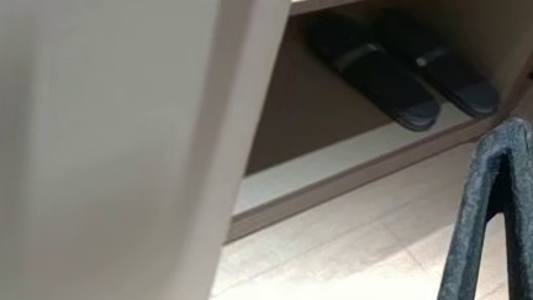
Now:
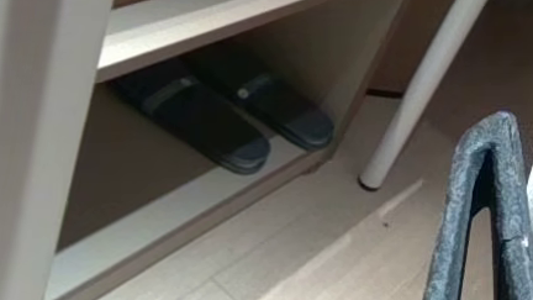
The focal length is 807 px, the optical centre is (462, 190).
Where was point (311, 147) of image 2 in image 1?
[478, 115]
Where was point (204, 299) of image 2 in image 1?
[370, 234]
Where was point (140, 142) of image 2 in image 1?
[327, 92]
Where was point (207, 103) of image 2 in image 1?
[389, 67]
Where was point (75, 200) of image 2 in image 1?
[272, 135]
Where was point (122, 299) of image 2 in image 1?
[301, 224]
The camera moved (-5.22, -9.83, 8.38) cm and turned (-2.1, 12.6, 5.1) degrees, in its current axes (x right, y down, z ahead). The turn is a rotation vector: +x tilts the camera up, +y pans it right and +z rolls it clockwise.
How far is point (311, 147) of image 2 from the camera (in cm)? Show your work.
In image 1: (478, 115)
Lens distortion: small
Corrected for the turn = (478, 115) rotated by (2.1, -12.6, -5.1) degrees = (290, 90)
Disparity in y = 90 - 147 = -57 px
Pixels from centre = 90 - 190 = -100 px
Depth = (focal length * move down - pixels from centre * move ahead) / disparity = (807 * (-9.83) - (-100) * 8.38) / (-57) = (-7932.81 - (-838)) / (-57) = -7094.81 / (-57) = 124.5 cm
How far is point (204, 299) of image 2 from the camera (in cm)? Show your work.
In image 1: (370, 234)
Lens distortion: small
Corrected for the turn = (370, 234) rotated by (2.1, -12.6, -5.1) degrees = (186, 222)
Disparity in y = 222 - 299 = -77 px
Pixels from centre = 222 - 190 = 32 px
Depth = (focal length * move down - pixels from centre * move ahead) / disparity = (807 * (-9.83) - 32 * 8.38) / (-77) = (-7932.81 - 268.16) / (-77) = -8200.97 / (-77) = 106.5 cm
